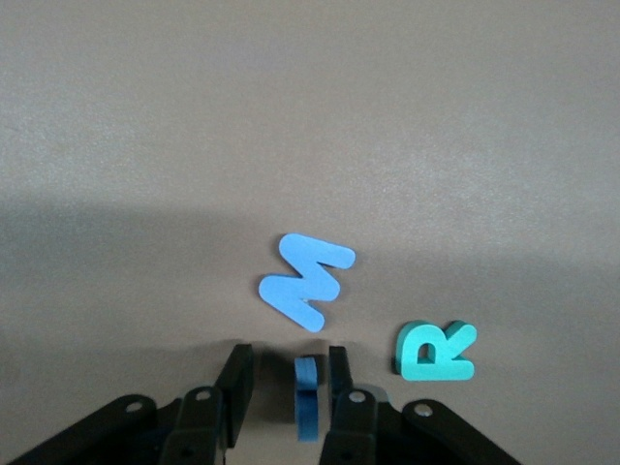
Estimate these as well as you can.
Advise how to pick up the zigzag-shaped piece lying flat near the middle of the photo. Close the fingers gently across one of its narrow strokes, keeping them low because the piece is thin and lies flat.
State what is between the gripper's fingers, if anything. A small blue piece
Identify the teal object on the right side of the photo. It is a teal letter R lying on the surface.
The spot at (588,116) and the blue letter located at (307,397): which is further from the camera? the spot at (588,116)
